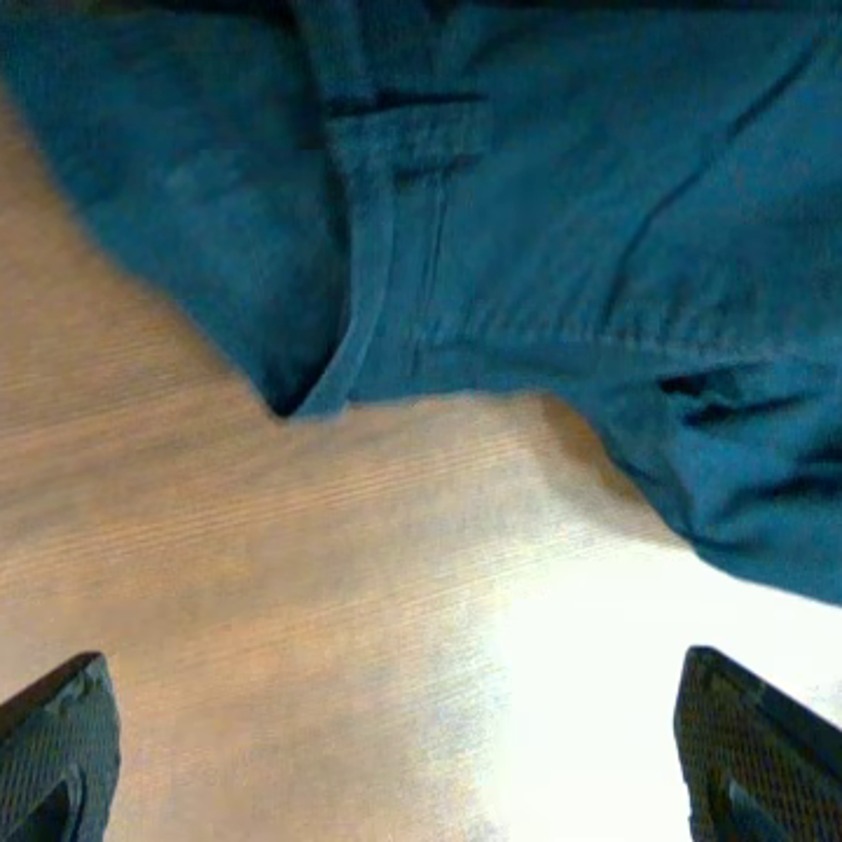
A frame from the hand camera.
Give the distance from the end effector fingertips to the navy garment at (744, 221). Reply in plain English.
Looks like 0.182m.
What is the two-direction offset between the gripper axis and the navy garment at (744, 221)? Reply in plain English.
Move 0.099m right and 0.029m up.
